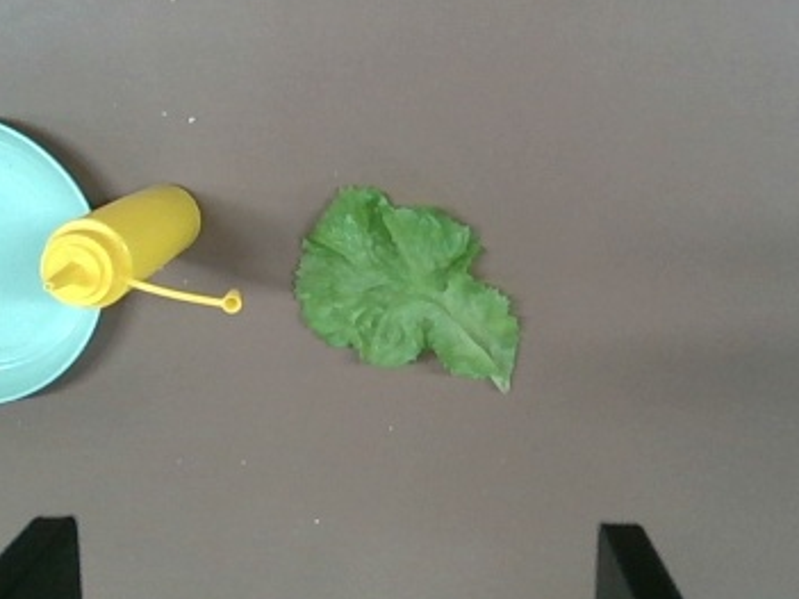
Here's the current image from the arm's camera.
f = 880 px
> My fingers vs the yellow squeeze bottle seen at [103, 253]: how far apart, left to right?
Should be 138 millimeters to the left.
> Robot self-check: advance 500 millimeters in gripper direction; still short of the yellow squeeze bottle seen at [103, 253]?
No.
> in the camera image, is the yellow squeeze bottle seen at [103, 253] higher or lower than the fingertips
The yellow squeeze bottle seen at [103, 253] is higher in the camera image.
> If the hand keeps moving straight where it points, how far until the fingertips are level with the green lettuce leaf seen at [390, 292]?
About 413 millimeters, forward only.
